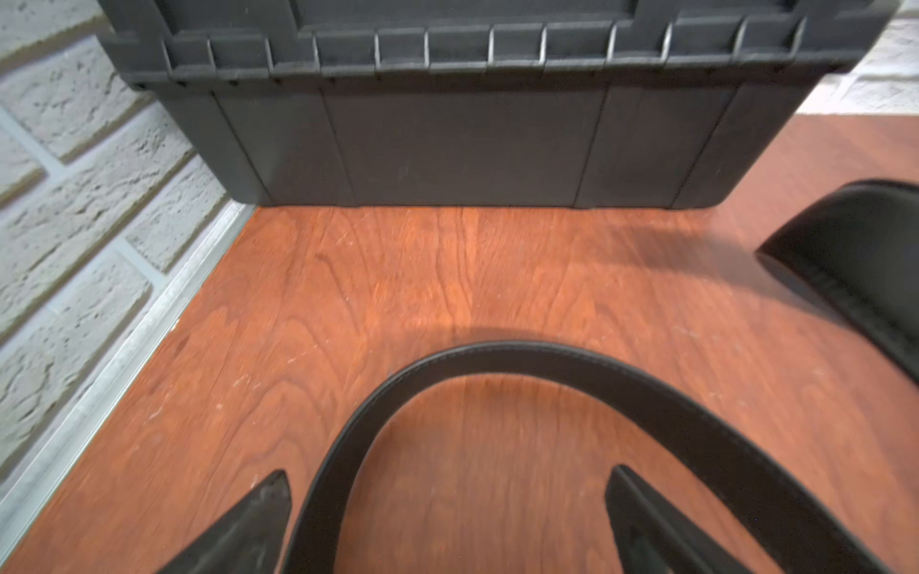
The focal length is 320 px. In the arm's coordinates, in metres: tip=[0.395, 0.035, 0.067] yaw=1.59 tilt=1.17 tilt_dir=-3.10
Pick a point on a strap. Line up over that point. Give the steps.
Strap: at (799, 533)
Spot straight below the gripper: (459, 512)
Error right in the picture ≈ 0.124 m
Error up in the picture ≈ -0.009 m
Picture right, in the arm's axes = (cos(yaw), sin(yaw)) = (cos(1.59), sin(1.59)) = (-0.019, 1.000)
Picture up, in the arm's axes = (-sin(yaw), cos(yaw)) = (-1.000, -0.019)
Move = error right × picture right + error up × picture up = 0.124 × (-0.019, 1.000) + (-0.009) × (-1.000, -0.019) = (0.007, 0.124) m
Goal = tip + move = (0.395, 0.035) + (0.007, 0.124) = (0.402, 0.159) m
Length of the move = √(0.007² + 0.124²) = 0.124 m
Lined up already (within 0.02 m)? 0.124 ≥ 0.02, so no
